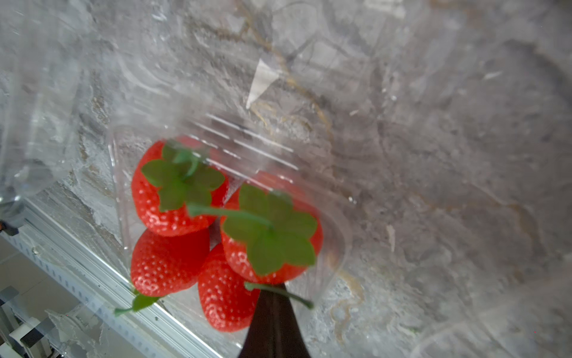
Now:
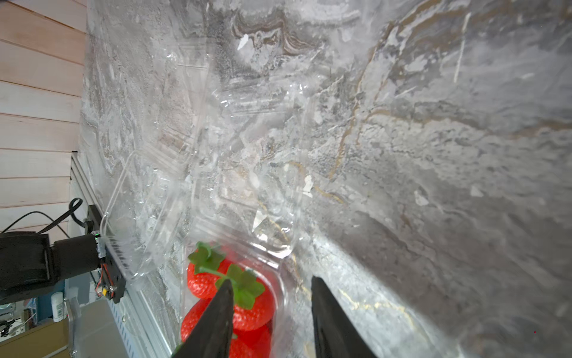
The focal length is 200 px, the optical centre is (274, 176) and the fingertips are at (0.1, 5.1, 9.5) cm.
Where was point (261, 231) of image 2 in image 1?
[269, 106]
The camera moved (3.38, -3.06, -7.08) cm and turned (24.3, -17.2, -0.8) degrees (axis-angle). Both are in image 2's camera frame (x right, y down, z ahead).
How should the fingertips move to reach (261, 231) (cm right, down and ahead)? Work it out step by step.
Match in image 1: (269, 106)
Lens distortion: small
Without the rotation = (269, 106) rotated by (-24.3, 17.2, 0.8) degrees = (330, 194)
Disparity in x = 330 - 261 = 69 px
Pixels from centre = 330 - 274 = 56 px
Depth = (focal length * move right - pixels from centre * move ahead) / disparity = (200 * 3.38 - 56 * (-7.08)) / 69 = (676 - (-396.48)) / 69 = 1072.48 / 69 = 15.5 cm
Right of the camera ≈ -1.0 cm
Down from the camera ≈ 3.9 cm
From the fingertips = (right, down, depth) - fingertips = (-1.0, 3.9, 15.5) - (0.1, 5.1, 9.5) = (-1.1, -1.2, 6.0) cm
Between the fingers? no
